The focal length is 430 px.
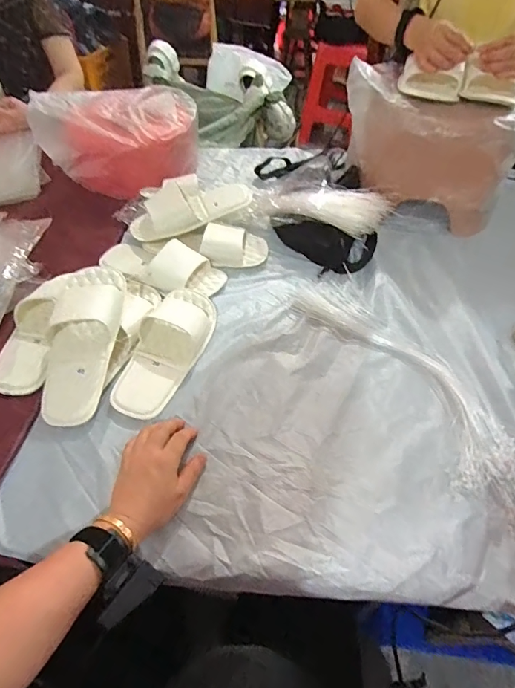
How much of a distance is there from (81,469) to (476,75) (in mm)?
890

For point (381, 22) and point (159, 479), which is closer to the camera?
point (159, 479)

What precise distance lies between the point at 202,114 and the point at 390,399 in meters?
1.241

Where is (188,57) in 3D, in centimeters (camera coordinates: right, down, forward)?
(-38.6, -159.1, 237.9)

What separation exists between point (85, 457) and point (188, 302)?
0.280 m

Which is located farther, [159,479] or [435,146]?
[435,146]

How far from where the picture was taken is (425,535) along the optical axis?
1.582ft

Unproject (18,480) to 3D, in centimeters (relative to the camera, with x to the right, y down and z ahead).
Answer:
(-29.5, 16.9, 52.9)

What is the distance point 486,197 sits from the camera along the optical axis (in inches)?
32.22

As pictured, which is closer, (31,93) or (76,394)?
(76,394)

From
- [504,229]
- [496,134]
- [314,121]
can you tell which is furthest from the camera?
[314,121]

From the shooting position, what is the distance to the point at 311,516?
492mm

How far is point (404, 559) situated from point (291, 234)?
21.38 inches

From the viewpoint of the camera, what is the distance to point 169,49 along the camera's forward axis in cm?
144.7

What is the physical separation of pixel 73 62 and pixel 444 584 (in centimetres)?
153.8

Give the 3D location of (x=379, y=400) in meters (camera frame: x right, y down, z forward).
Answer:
(0.170, 0.079, 0.597)

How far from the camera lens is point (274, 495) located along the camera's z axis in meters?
0.506

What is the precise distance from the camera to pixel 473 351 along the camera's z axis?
0.643 m

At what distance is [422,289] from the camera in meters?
0.731

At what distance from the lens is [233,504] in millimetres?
502

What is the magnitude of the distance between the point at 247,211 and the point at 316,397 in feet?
1.301

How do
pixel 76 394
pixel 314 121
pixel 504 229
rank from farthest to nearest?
1. pixel 314 121
2. pixel 504 229
3. pixel 76 394

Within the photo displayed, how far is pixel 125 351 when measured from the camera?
62.7cm
